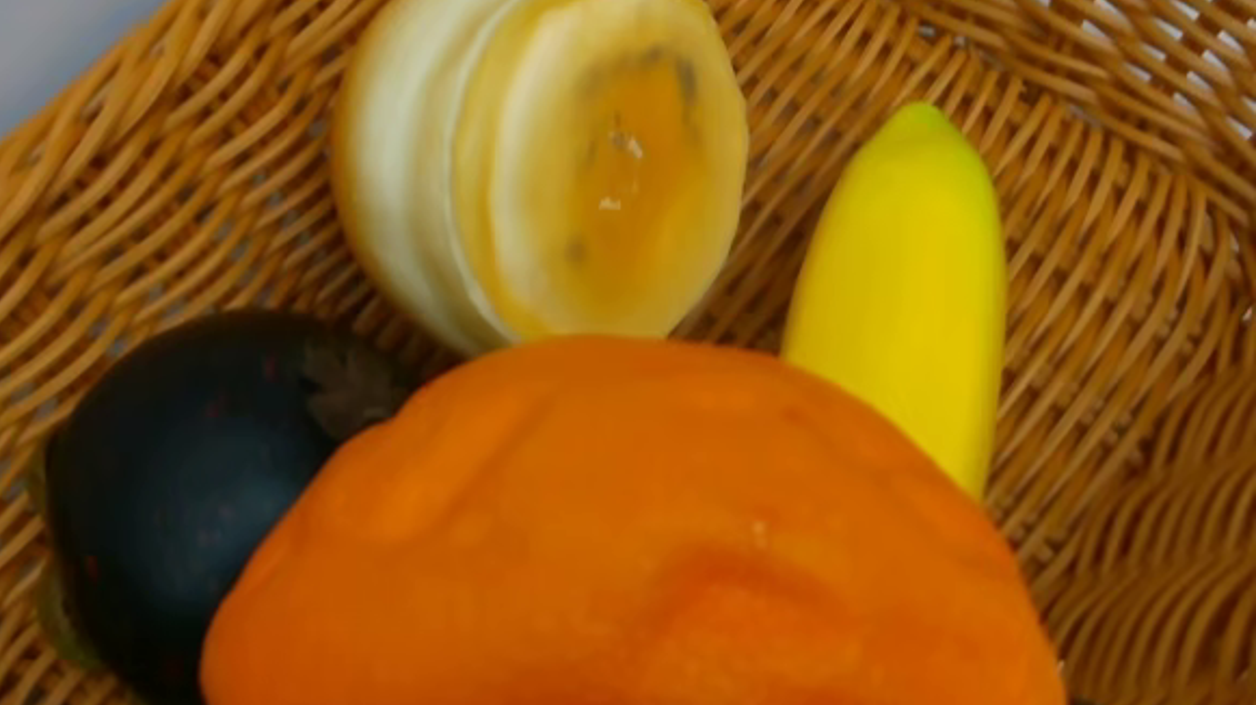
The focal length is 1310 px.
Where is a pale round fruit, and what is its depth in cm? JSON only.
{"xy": [543, 139], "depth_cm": 18.6}
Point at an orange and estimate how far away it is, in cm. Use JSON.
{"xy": [630, 632], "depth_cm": 8.9}
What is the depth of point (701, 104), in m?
0.206
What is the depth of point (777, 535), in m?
0.093
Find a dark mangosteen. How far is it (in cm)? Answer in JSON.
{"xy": [176, 485], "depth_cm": 16.6}
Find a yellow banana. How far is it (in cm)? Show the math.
Location: (898, 286)
Edges: (799, 285), (1005, 307)
Apparent size = sqrt((1005 - 799)^2 + (307 - 285)^2) = 207 px
Actual size ≈ 3.2 cm
Depth = focal length * actual size / apparent size = 1310 * 3.2 / 207 = 20.3 cm
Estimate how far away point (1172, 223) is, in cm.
24.9
